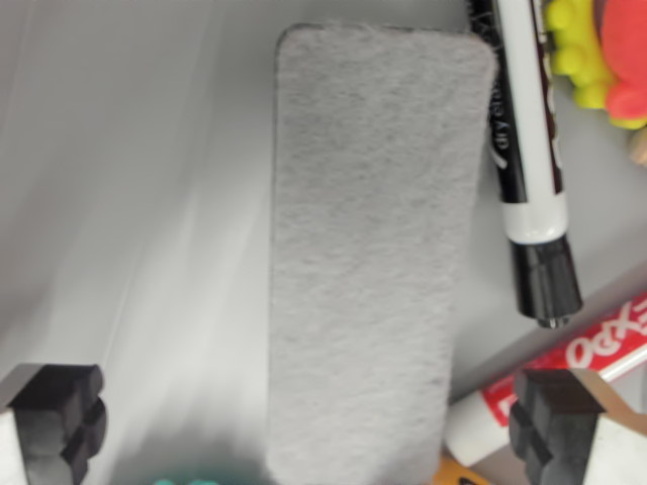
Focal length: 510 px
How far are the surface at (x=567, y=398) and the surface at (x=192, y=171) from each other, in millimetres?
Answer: 118 mm
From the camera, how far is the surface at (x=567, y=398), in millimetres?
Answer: 96 mm
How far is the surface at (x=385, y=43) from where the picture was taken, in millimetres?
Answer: 118 mm
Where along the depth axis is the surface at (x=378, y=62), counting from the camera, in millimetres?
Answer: 119 mm
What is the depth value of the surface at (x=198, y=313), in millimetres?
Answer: 171 mm
